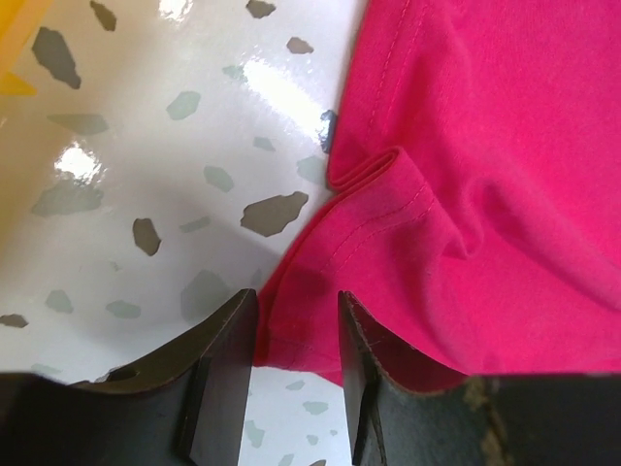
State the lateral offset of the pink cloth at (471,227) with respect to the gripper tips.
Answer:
Right: 76 millimetres.
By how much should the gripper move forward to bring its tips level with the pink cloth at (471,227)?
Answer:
31 millimetres.
